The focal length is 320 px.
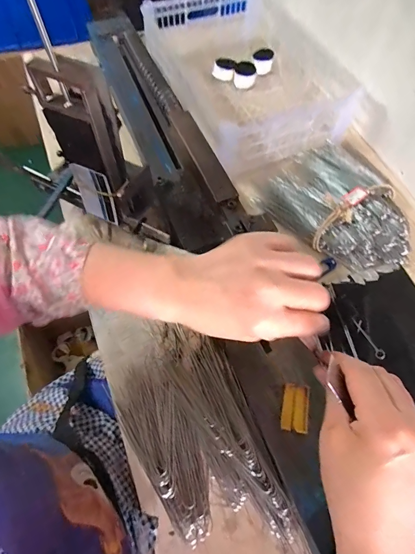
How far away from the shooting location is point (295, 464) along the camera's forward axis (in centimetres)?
36.0

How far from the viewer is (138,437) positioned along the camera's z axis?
394 millimetres

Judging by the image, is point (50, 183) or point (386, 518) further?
point (50, 183)

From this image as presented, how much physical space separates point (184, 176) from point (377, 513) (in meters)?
0.463

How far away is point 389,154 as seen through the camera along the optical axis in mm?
603

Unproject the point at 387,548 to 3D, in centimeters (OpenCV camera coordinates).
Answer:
(10.5, 15.8, 18.7)

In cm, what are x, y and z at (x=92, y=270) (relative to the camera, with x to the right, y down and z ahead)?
(-9.5, -0.6, 26.6)

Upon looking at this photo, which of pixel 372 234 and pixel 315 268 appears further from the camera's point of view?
pixel 372 234

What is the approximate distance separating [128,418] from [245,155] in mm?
450

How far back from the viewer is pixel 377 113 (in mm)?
583

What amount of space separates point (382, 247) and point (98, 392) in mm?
503

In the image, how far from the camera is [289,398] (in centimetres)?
38.3

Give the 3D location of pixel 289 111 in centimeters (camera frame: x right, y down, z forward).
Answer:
(17.1, -34.3, 66.6)

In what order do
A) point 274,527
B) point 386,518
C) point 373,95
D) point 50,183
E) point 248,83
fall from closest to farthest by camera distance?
1. point 386,518
2. point 274,527
3. point 50,183
4. point 373,95
5. point 248,83

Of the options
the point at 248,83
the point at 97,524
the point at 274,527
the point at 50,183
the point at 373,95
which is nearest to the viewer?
the point at 97,524

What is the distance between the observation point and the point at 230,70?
2.260 feet

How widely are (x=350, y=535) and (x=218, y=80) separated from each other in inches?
30.31

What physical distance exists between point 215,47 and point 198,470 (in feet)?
2.667

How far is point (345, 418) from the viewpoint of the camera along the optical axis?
0.225 meters

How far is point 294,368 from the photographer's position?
0.393 meters

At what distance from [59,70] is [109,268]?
0.188 metres

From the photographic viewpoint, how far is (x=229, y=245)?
248 millimetres

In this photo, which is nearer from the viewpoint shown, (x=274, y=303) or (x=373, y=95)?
(x=274, y=303)
